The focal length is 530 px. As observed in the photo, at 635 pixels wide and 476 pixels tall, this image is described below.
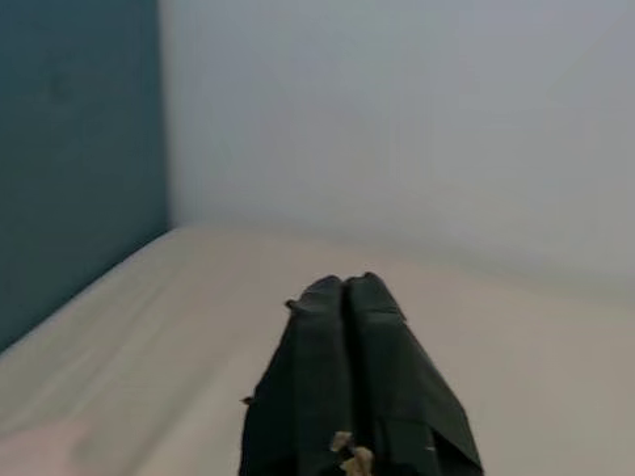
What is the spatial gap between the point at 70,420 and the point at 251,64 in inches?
20.69

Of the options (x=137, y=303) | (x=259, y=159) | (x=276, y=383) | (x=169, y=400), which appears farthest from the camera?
(x=259, y=159)

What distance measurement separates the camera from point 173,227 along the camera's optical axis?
0.898m

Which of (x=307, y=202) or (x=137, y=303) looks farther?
(x=307, y=202)

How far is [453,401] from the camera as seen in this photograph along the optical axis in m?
0.075

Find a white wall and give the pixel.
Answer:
[434, 83]

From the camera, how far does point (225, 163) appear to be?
845mm

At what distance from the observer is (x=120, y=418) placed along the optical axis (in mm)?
513

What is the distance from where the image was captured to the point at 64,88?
0.607 m

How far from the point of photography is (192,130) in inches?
32.82

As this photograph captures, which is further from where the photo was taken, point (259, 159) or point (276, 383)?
point (259, 159)

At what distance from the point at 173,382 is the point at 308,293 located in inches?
20.15

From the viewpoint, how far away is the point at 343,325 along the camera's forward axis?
85mm

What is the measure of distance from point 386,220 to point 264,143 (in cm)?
21.7

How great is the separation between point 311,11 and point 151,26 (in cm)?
22.3

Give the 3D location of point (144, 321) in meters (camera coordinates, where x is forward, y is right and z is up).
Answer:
(0.669, -0.218, -0.106)

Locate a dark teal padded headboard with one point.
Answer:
(3, 150)

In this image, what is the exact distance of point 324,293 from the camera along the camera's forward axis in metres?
0.095

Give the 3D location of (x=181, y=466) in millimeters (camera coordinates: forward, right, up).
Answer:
(466, -119, -199)
